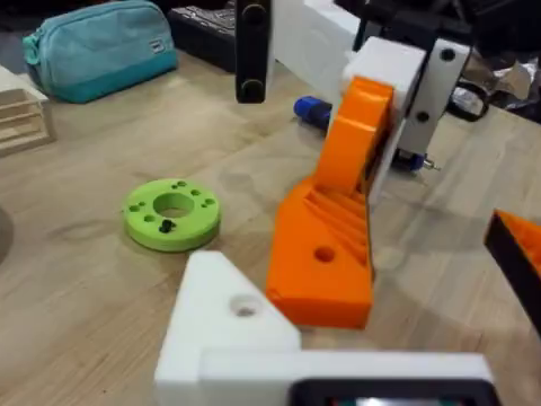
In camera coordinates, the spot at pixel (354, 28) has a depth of 10 inches.
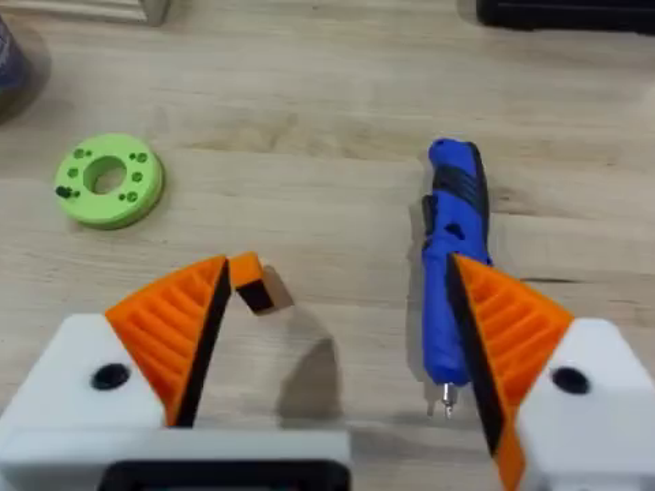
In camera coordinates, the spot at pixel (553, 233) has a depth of 17 inches.
